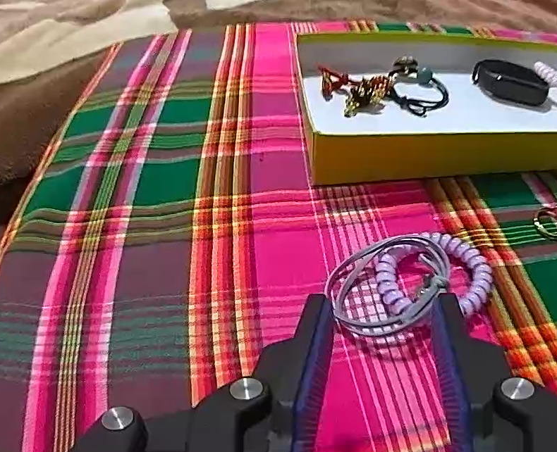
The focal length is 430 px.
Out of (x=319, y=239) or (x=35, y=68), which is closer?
(x=319, y=239)

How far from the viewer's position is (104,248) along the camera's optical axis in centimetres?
21.2

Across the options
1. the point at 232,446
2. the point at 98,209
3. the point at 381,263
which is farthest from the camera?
the point at 98,209

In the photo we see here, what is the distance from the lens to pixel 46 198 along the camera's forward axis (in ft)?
0.787

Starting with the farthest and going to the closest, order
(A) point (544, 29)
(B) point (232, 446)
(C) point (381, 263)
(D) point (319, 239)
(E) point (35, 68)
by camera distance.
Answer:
(A) point (544, 29) → (E) point (35, 68) → (D) point (319, 239) → (C) point (381, 263) → (B) point (232, 446)

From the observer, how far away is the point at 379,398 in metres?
0.152

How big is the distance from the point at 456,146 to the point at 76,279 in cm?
21.3

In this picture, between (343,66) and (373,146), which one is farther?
(343,66)

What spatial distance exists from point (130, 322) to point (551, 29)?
76.2cm

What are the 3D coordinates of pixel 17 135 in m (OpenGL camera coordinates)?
(-0.300, 0.090, -0.415)

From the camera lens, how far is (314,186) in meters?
0.240

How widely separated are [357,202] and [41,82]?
0.460 meters

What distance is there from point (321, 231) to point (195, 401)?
0.337 feet

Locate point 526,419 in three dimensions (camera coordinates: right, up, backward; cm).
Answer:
(4.2, -3.7, -6.3)

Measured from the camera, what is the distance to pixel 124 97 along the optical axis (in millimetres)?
321

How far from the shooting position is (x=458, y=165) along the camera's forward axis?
0.763ft

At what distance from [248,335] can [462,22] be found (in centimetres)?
64.7

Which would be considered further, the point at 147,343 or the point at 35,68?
the point at 35,68

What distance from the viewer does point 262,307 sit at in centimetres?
18.5

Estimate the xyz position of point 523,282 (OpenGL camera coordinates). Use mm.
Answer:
(116, -29, -183)

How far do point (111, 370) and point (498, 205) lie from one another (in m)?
0.214

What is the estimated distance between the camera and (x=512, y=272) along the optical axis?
187mm

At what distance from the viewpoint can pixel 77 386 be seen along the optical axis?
0.159 m
